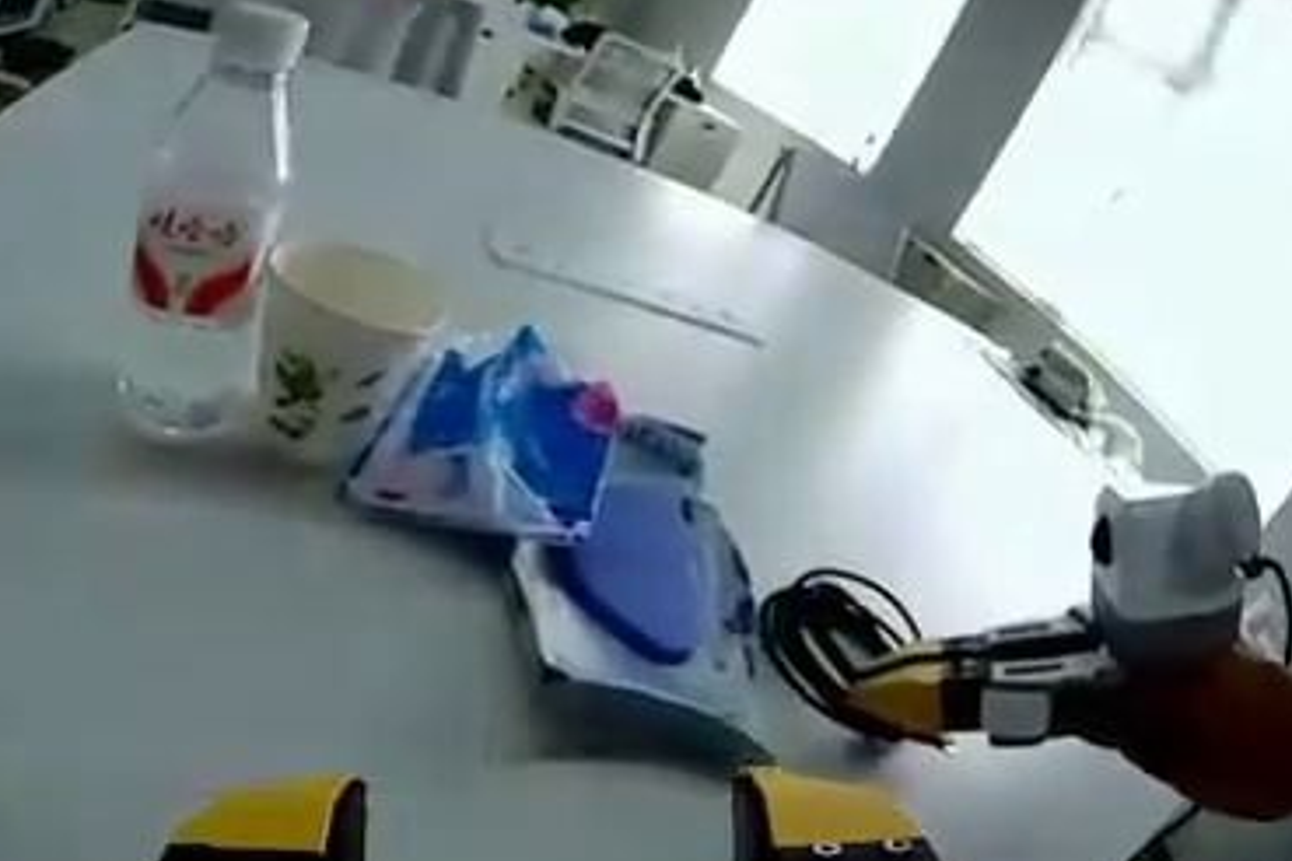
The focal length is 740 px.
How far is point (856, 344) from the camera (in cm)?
87.6
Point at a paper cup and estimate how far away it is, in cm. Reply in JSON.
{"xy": [323, 344], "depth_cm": 26.2}
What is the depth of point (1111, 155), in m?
2.06
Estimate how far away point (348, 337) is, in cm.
26.0
